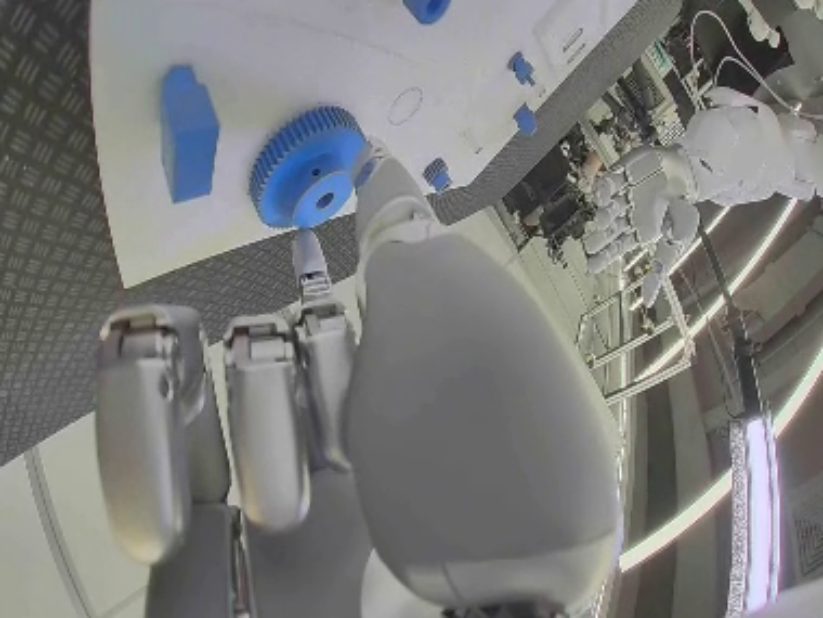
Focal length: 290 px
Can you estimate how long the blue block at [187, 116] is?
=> ~2.9 cm
